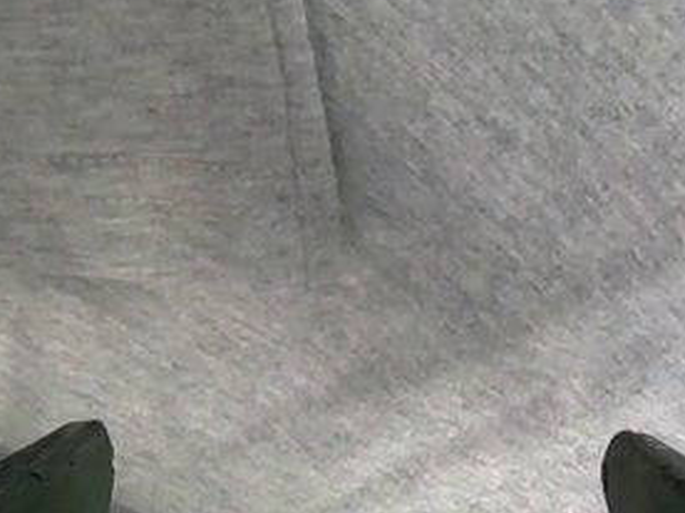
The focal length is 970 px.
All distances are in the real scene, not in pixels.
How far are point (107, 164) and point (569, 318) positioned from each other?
0.256 ft

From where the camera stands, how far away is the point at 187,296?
16.5 cm

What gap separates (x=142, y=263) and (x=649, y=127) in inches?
3.25

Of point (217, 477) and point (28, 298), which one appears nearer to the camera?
point (28, 298)

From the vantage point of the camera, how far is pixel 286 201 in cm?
15.1

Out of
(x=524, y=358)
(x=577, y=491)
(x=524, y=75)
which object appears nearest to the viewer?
(x=524, y=75)

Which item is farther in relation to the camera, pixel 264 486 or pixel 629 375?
pixel 264 486

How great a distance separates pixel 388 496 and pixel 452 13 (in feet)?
0.34

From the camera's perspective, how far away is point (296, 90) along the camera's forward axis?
13.9cm

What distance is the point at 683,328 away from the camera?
15.9cm

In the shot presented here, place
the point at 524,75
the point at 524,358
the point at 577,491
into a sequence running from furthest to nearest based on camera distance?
the point at 577,491
the point at 524,358
the point at 524,75

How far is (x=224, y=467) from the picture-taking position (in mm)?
192

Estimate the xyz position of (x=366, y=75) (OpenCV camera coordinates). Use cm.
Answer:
(0.3, -2.5, 13.6)

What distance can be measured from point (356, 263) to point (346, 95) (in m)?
0.03

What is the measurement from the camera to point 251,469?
192mm

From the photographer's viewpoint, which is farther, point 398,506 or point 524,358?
point 398,506

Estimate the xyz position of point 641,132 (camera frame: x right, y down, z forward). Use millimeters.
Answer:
(42, -17, 137)

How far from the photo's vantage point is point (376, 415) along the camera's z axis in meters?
0.18

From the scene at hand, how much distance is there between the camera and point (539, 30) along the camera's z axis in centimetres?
13.0

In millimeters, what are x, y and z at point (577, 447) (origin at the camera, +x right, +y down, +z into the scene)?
(44, 36, 180)

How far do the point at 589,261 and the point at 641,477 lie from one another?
0.04 meters

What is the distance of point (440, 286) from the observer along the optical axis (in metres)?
0.16
